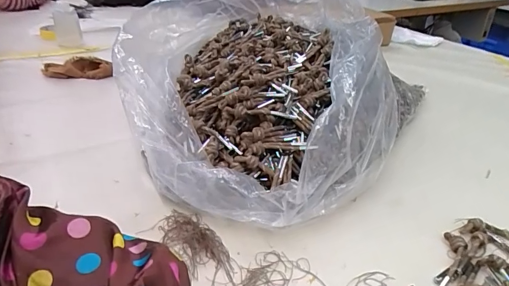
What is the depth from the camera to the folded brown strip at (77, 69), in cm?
80.4
